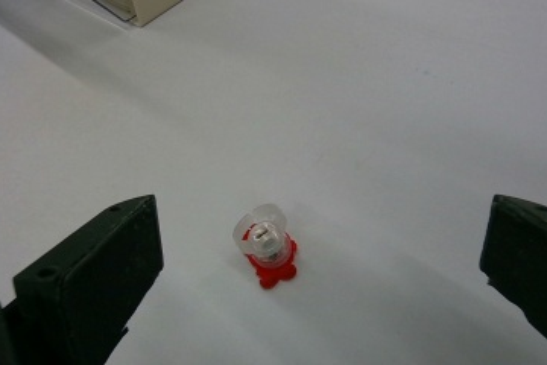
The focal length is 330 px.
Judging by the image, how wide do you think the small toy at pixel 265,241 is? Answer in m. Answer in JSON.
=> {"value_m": 0.018}
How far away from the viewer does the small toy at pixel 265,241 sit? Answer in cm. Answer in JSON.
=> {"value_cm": 12.6}
